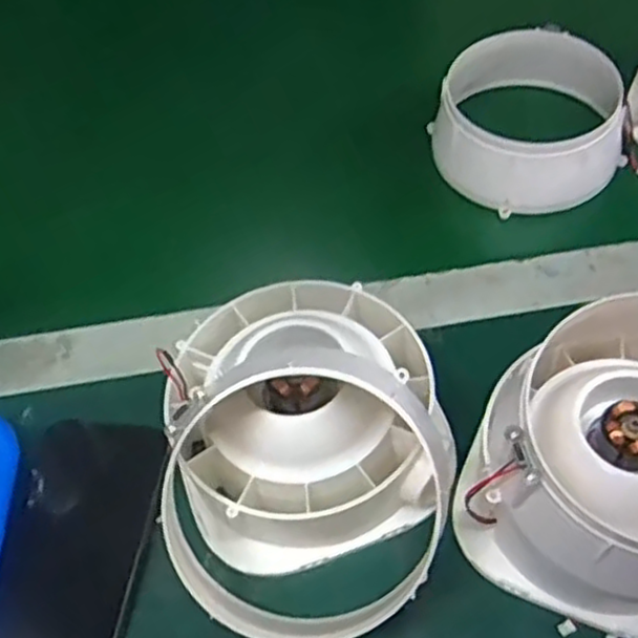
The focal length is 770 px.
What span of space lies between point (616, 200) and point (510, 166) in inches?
4.94

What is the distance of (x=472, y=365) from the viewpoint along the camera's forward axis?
0.441m

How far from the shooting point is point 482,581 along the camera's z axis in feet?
1.163

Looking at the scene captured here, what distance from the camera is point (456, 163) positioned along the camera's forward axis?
50.0 cm

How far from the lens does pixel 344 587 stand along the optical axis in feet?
1.205

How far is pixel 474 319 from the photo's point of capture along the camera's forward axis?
448 millimetres

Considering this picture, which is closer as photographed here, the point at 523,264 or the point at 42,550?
the point at 523,264

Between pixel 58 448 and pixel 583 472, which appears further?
pixel 58 448

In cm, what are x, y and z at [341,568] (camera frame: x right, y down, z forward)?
(1.1, 12.2, 37.0)

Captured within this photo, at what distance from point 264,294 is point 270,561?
0.136 metres

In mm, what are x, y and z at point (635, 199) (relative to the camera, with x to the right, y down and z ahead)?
(227, -85, 544)

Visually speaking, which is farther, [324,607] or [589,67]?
[589,67]

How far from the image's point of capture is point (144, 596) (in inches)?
14.72

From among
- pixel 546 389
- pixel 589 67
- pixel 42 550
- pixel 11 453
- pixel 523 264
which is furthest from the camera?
pixel 42 550

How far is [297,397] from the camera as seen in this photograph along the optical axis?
1.168 feet

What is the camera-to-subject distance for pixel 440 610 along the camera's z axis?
35.3 centimetres

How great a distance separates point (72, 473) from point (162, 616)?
0.923 feet

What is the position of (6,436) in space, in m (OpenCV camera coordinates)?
(-0.159, 0.061, 0.408)

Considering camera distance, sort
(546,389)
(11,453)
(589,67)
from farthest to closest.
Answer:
1. (589,67)
2. (11,453)
3. (546,389)

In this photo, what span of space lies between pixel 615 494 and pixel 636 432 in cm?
3.1

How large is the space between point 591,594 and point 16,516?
44.3 cm

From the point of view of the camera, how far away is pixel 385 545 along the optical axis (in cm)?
37.4

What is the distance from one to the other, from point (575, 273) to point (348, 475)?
20.1 cm
